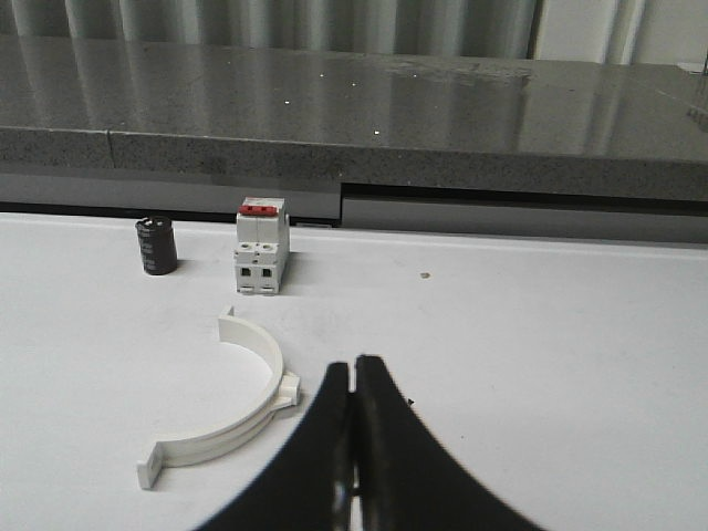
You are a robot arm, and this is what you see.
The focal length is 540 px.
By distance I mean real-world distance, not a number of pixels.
Point x=99, y=312 and point x=503, y=381 are 12.7 inches apart.
Out of point x=99, y=312 and point x=602, y=53, closest to the camera is point x=99, y=312.
Point x=365, y=351 appears at a camera distance of 16.2 inches.
